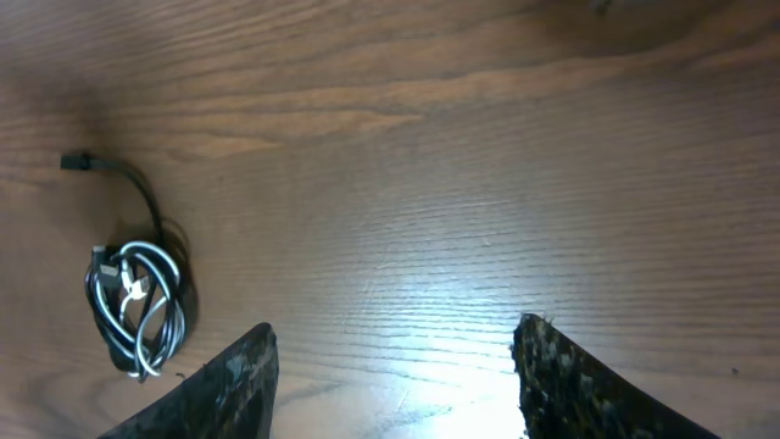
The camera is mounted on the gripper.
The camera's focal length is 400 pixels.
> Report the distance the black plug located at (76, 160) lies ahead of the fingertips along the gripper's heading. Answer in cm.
Only counting the approach direction, the black plug located at (76, 160) is forward of the fingertip plane by 25.7 cm.
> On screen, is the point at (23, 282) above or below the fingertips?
The point at (23, 282) appears above the fingertips in the image.
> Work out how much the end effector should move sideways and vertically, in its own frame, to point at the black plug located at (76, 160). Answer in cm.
The in-plane displacement from the gripper axis to the black plug located at (76, 160) amounts to 27.2 cm to the left and 2.5 cm down.
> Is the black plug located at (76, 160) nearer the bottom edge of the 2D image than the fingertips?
No.
